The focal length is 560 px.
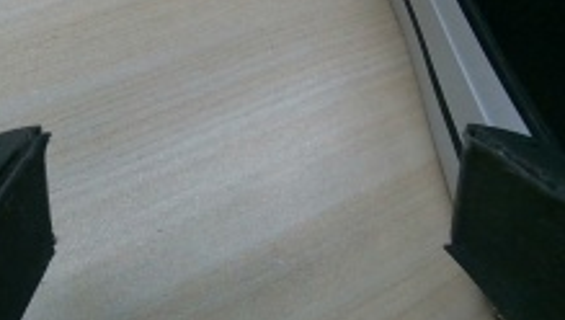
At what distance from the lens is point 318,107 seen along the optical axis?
15.3cm

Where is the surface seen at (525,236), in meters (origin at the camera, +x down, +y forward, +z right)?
(0.010, 0.084, 0.033)

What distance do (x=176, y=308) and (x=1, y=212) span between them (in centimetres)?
5.8

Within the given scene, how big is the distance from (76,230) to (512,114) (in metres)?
0.101

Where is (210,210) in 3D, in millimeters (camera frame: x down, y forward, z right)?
(12, 133, -17)

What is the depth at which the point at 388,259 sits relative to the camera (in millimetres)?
139

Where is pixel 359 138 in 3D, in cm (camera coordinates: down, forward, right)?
(-0.6, 15.2, 2.0)

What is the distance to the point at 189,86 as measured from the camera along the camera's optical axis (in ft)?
0.481

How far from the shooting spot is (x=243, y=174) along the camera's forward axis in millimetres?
139

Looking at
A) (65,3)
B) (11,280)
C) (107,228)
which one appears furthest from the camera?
(65,3)

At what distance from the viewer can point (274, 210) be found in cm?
13.8

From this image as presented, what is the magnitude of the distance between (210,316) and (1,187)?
2.47 inches

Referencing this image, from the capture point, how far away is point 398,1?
0.169 m

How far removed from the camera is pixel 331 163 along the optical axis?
5.78 inches

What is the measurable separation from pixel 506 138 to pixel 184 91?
0.268ft

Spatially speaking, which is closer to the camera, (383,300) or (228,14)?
(383,300)

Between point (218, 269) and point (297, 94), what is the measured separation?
0.175 ft

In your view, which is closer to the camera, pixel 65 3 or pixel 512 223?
pixel 512 223

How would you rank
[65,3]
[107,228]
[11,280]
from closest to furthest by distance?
1. [11,280]
2. [107,228]
3. [65,3]

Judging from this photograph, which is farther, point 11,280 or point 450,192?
point 450,192

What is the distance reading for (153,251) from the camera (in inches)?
4.96

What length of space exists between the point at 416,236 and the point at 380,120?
0.107 ft

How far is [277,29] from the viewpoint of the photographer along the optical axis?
6.37 inches
